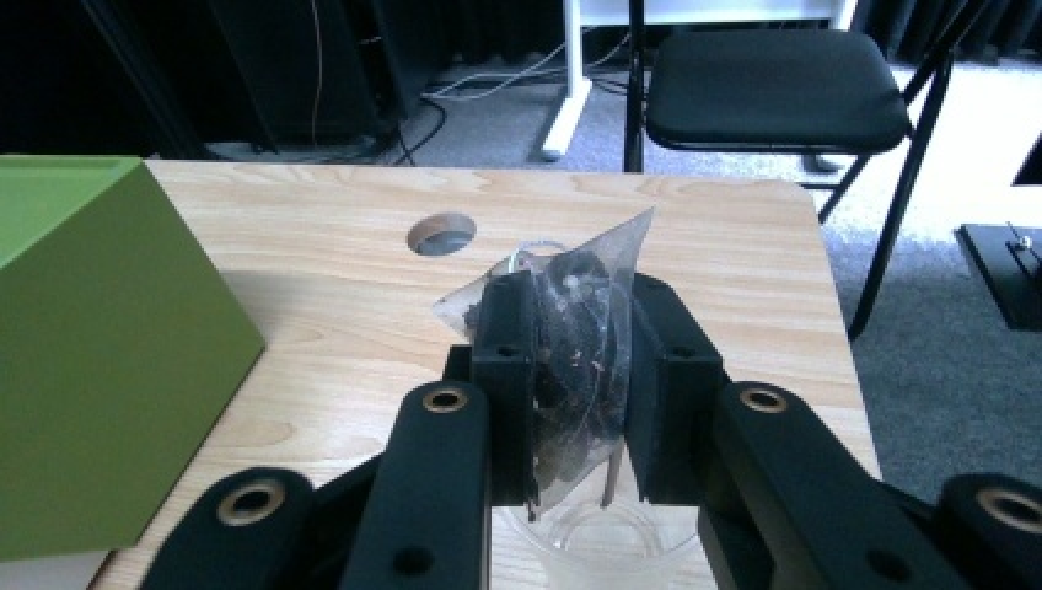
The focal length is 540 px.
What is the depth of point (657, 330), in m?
0.08
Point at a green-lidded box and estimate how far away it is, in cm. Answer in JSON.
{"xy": [131, 342], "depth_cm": 23.1}
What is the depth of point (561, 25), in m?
1.96
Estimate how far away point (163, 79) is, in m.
1.32
